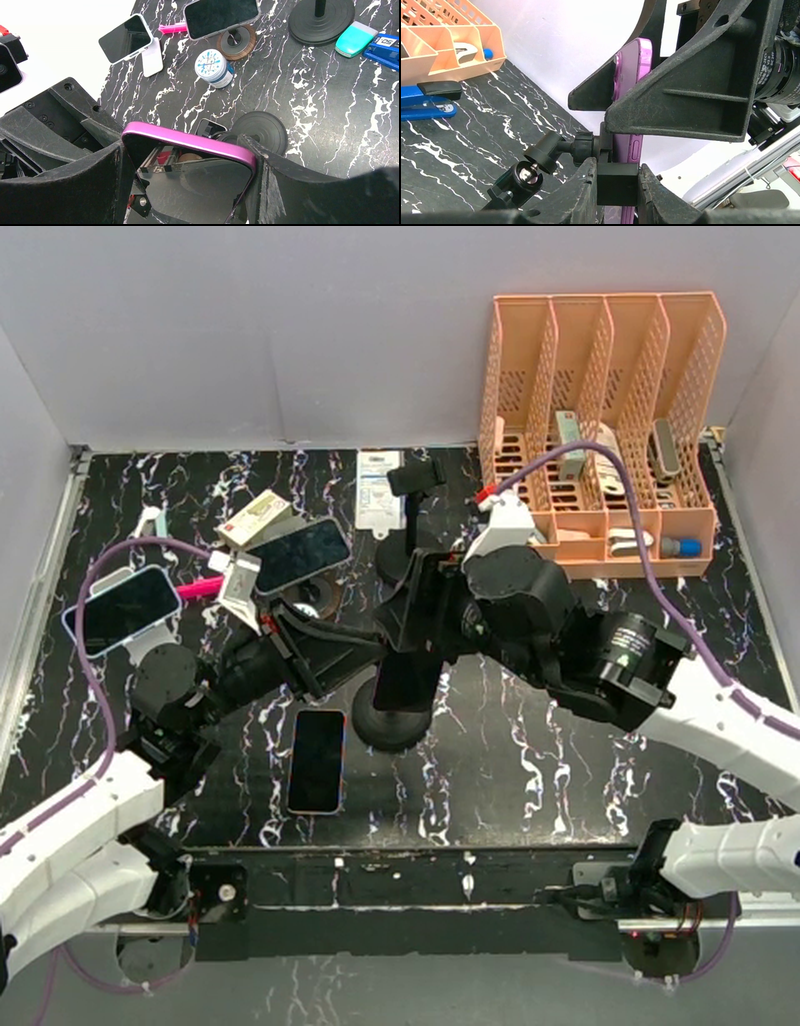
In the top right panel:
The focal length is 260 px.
**Question:** Want to know: the blue stapler at (411, 98) or the phone at (631, 71), nearer the gripper tips?
**Answer:** the phone

